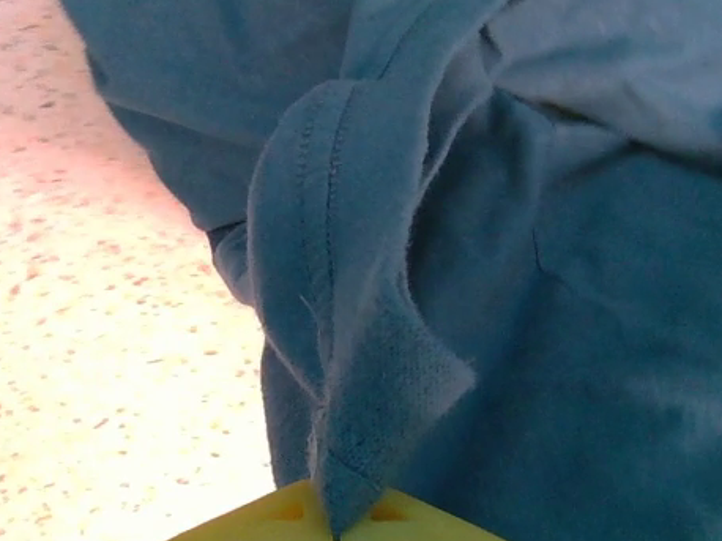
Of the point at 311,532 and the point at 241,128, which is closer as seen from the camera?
the point at 311,532

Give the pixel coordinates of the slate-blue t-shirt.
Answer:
(614, 306)

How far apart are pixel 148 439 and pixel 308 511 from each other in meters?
0.202

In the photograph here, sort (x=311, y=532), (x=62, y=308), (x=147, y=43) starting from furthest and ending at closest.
(x=62, y=308) > (x=147, y=43) > (x=311, y=532)

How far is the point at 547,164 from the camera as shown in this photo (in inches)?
10.86

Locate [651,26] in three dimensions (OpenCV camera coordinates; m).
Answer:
(0.126, -0.106, 0.273)

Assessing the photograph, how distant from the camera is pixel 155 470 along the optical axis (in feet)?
0.845

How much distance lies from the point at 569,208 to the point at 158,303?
0.187 m

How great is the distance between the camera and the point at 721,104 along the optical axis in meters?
0.281

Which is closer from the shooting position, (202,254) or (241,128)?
(241,128)

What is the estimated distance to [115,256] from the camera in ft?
0.861

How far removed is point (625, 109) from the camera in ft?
0.910

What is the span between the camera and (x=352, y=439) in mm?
84

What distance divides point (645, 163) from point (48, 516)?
1.006 feet

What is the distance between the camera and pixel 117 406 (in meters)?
0.257

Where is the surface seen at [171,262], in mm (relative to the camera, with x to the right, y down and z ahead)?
(-84, -3, 266)

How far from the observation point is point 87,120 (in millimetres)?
265
